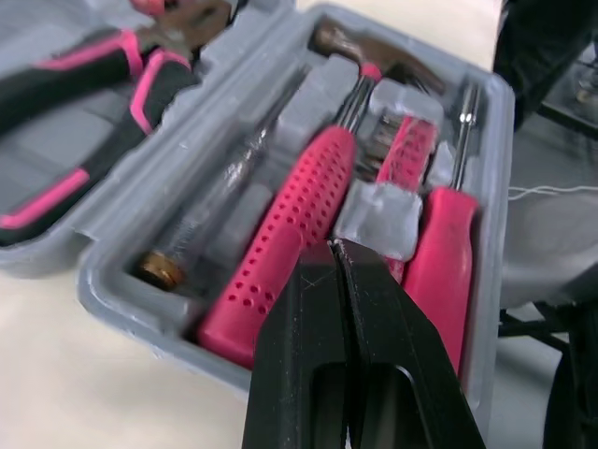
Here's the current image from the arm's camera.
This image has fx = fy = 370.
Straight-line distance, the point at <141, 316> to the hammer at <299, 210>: 6 centimetres.
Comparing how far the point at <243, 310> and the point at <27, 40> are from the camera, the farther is the point at <27, 40>.
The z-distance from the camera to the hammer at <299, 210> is 13 centimetres.
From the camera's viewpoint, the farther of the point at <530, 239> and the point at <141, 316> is the point at <530, 239>.
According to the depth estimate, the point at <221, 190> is 13 centimetres from the camera.
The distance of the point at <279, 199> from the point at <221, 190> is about 2 centimetres.
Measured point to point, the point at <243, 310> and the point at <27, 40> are 14 centimetres apart.
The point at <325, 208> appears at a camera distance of 13 centimetres.
